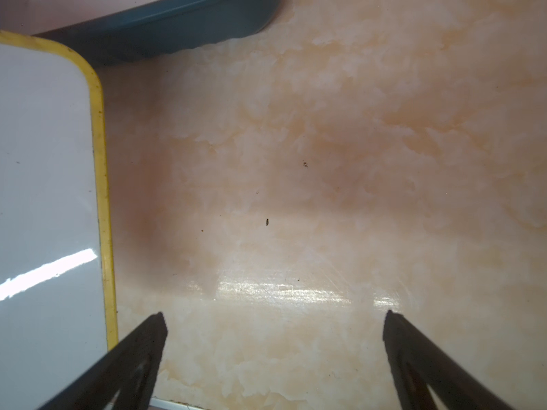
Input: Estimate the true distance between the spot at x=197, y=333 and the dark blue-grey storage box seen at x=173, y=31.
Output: Around 25.7cm.
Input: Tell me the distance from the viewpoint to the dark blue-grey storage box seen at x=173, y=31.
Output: Depth: 18.7cm.
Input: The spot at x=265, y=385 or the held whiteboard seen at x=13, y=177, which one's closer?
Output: Should be the held whiteboard seen at x=13, y=177.
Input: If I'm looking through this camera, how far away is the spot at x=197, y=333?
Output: Around 22.9cm.
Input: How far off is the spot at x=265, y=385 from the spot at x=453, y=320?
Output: They're about 16.7cm apart.
